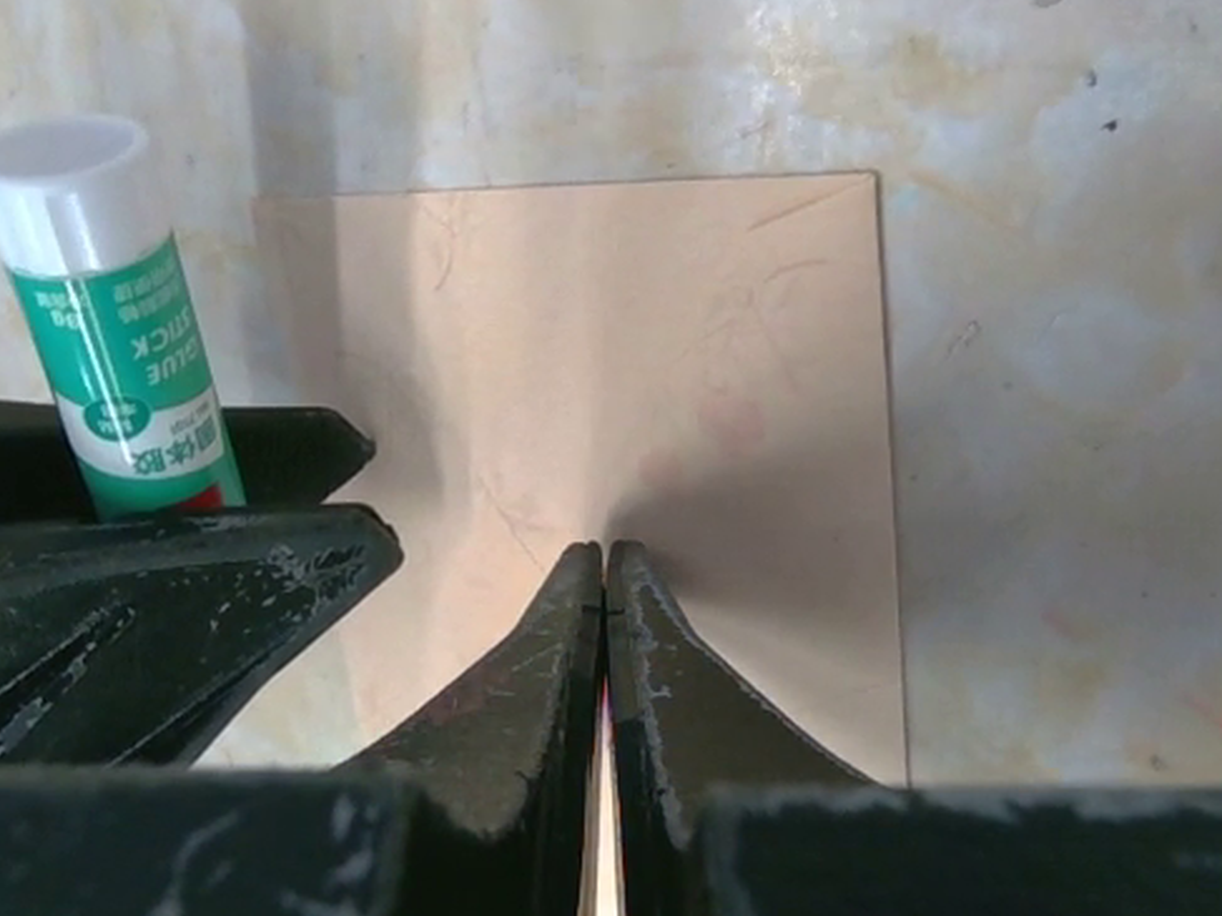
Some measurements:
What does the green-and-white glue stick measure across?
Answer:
1.8 centimeters
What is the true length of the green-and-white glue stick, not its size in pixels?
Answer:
5.1 centimeters
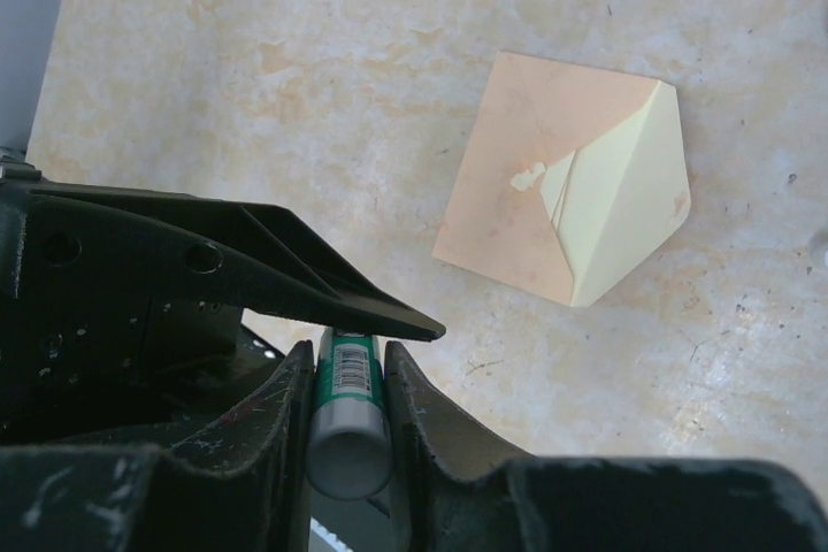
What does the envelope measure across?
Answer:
15.6 centimeters
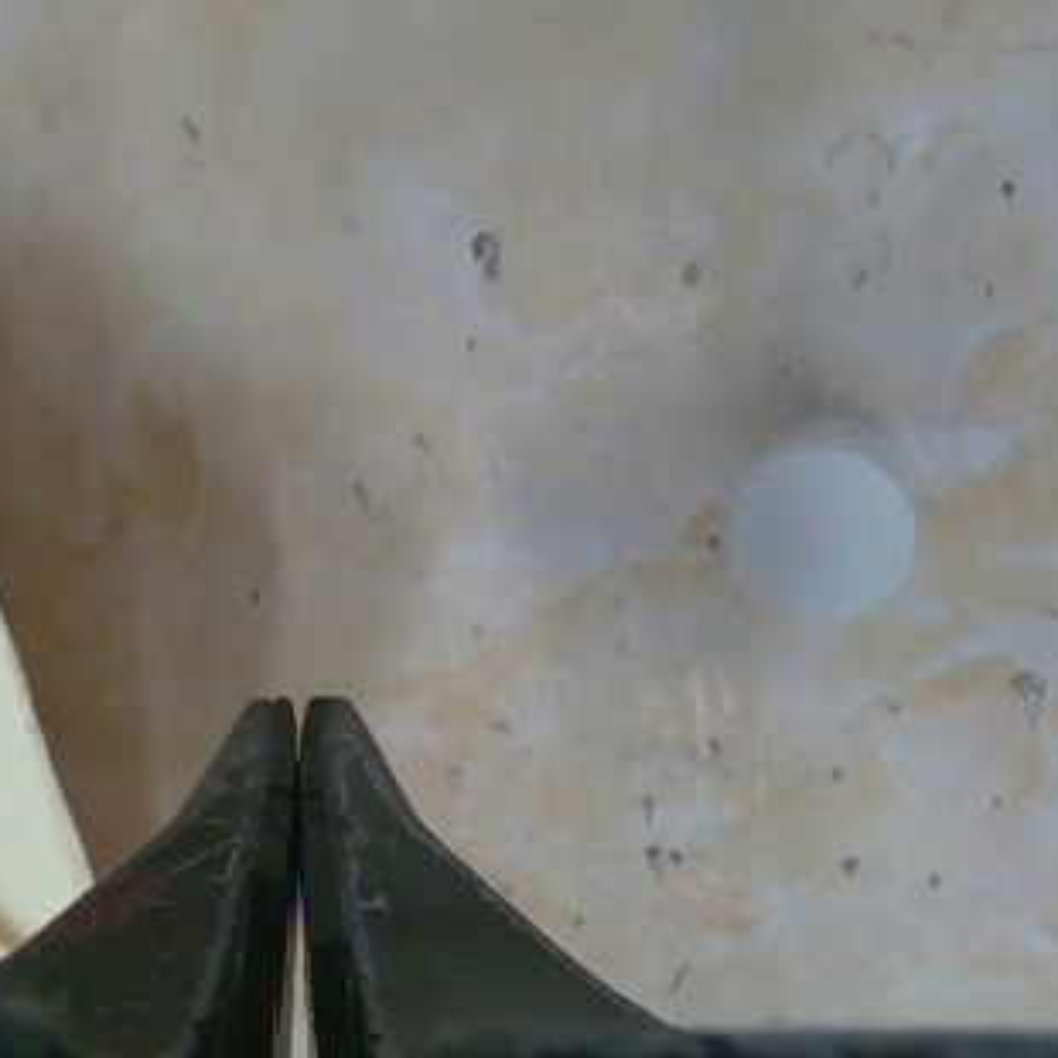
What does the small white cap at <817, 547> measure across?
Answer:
1.9 centimeters
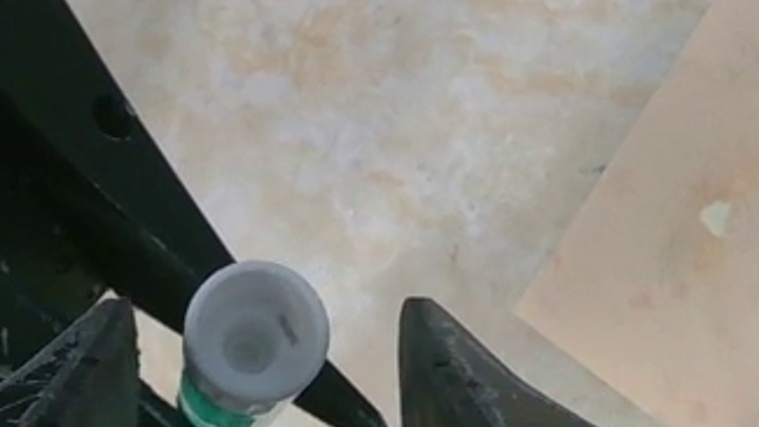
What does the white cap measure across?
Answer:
1.9 centimeters
